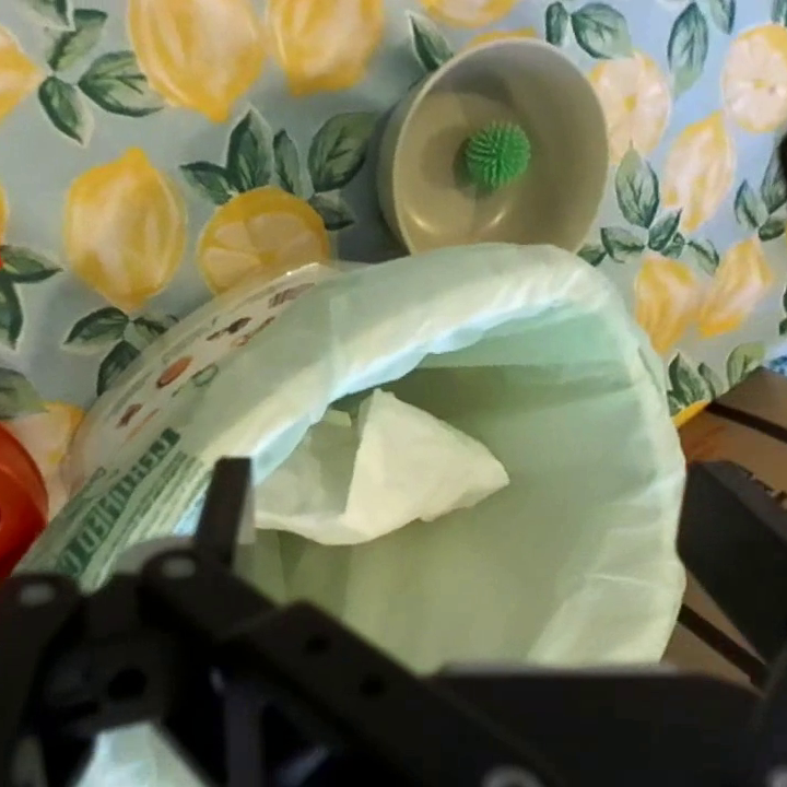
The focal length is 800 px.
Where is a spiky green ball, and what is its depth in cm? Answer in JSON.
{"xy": [497, 155], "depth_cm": 48.1}
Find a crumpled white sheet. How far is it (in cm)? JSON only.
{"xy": [407, 474], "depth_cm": 36.2}
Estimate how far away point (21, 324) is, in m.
0.44
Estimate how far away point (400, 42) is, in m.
0.47
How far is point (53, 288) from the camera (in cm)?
43.9
